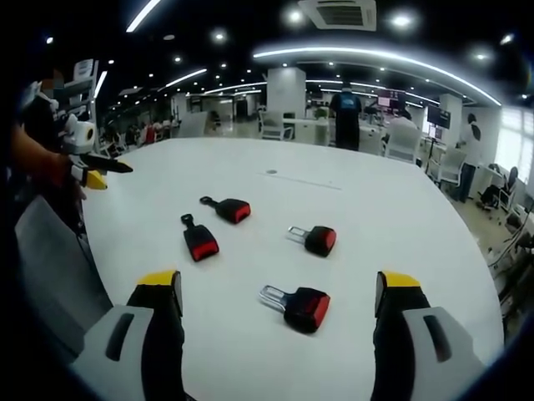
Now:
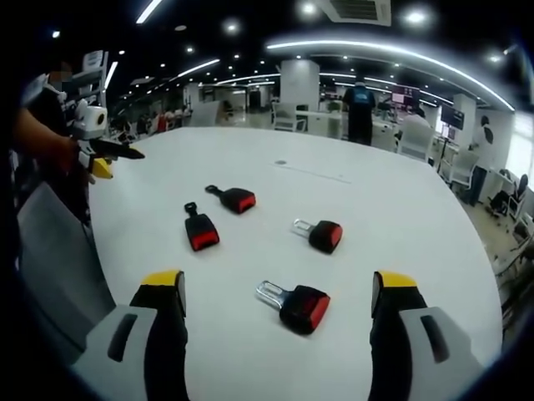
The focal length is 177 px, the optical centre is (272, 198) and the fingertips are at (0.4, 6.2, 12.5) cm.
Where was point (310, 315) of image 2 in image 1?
[314, 313]
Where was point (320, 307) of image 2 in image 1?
[322, 306]
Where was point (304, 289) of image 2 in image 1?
[306, 290]
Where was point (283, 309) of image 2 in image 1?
[287, 310]
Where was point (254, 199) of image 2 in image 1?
[248, 208]
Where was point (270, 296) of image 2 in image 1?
[273, 299]
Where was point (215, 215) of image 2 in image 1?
[212, 225]
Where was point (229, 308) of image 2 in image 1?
[233, 313]
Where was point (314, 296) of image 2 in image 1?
[315, 297]
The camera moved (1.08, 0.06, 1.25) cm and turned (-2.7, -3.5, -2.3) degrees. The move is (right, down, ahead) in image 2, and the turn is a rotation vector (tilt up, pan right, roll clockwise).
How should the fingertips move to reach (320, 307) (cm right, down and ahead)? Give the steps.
Same point in image 1: (322, 306)
Lens distortion: too large to triangulate
Estimated depth ≈ 16.9 cm
Right of the camera ≈ 5.5 cm
Down from the camera ≈ 12.4 cm
Offset = (right, down, depth) - fingertips = (5.5, 12.4, 16.9) - (0.4, 6.2, 12.5) = (5.1, 6.2, 4.4) cm
Would the fingertips close on that exact spot? no
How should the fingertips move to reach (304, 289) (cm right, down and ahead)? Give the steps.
Same point in image 1: (306, 290)
Lens distortion: too large to triangulate
Estimated depth ≈ 19.0 cm
Right of the camera ≈ 3.9 cm
Down from the camera ≈ 10.9 cm
Offset = (right, down, depth) - fingertips = (3.9, 10.9, 19.0) - (0.4, 6.2, 12.5) = (3.5, 4.7, 6.5) cm
Would the fingertips close on that exact spot? no
